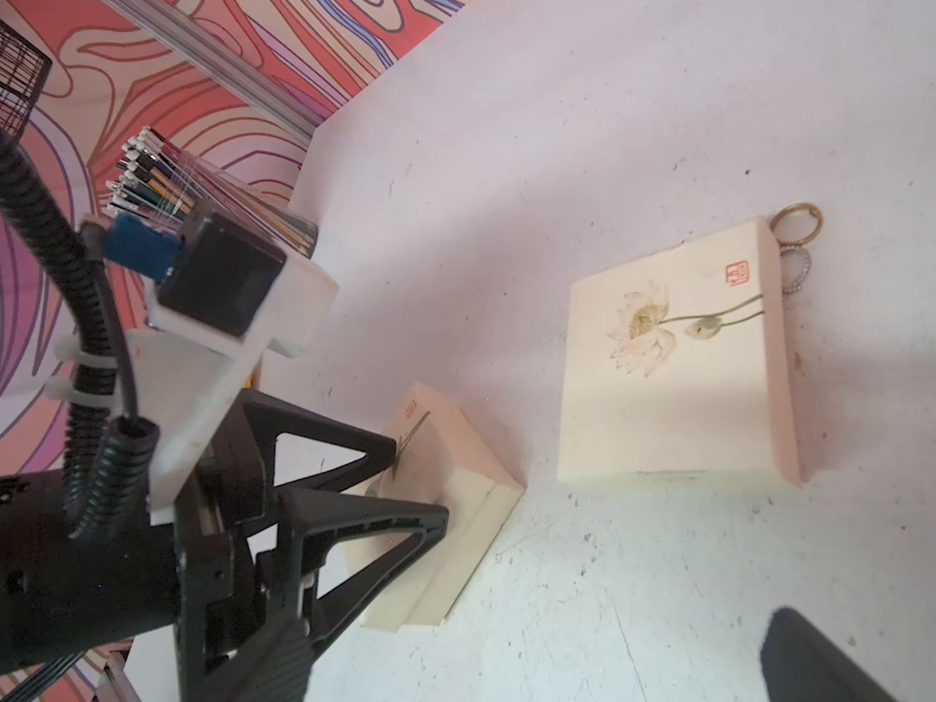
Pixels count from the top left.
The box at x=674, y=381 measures 91 mm across.
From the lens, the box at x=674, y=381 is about 193 mm away.
